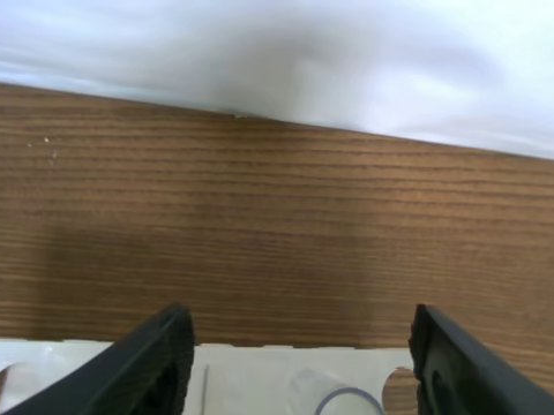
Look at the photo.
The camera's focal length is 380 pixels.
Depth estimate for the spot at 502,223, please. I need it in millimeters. Roughly 247 millimeters from the viewpoint.
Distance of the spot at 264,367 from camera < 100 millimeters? no
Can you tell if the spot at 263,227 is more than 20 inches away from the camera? no
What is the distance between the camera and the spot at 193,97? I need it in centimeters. That's 25.3 centimeters.
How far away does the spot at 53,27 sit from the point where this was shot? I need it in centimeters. Close to 21.3 centimeters.
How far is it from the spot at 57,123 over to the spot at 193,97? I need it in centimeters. Somewhere around 8.8 centimeters.
